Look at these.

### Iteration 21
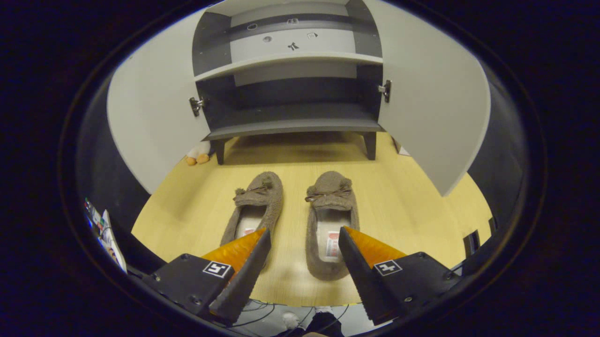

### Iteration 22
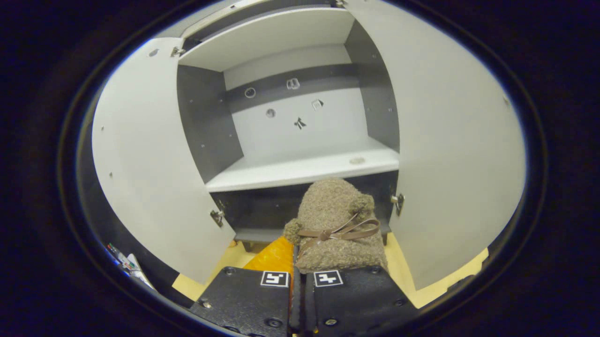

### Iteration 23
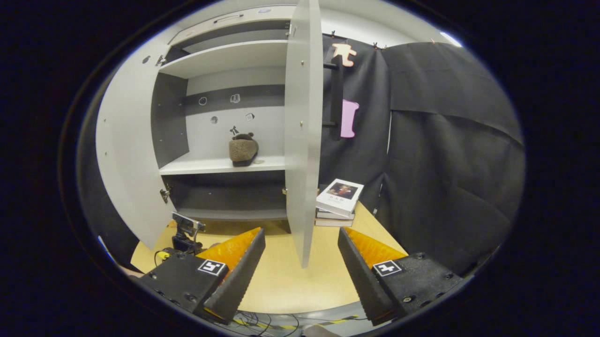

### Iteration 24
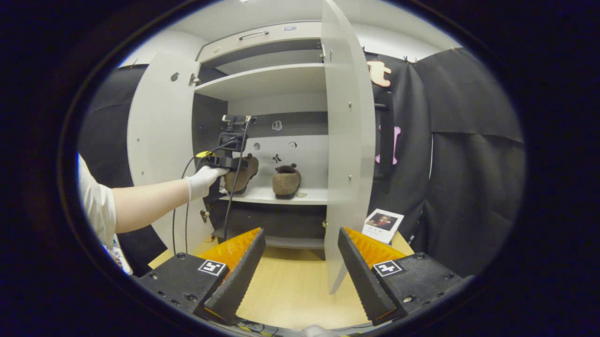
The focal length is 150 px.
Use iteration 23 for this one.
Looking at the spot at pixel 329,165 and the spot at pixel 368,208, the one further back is the spot at pixel 368,208.
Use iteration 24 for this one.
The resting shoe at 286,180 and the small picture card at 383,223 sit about 55 cm from each other.
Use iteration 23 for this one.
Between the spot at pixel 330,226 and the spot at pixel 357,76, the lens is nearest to the spot at pixel 330,226.
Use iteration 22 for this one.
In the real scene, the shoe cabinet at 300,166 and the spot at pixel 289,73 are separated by 39 cm, point to point.
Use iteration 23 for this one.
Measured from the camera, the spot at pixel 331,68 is 16 cm away.
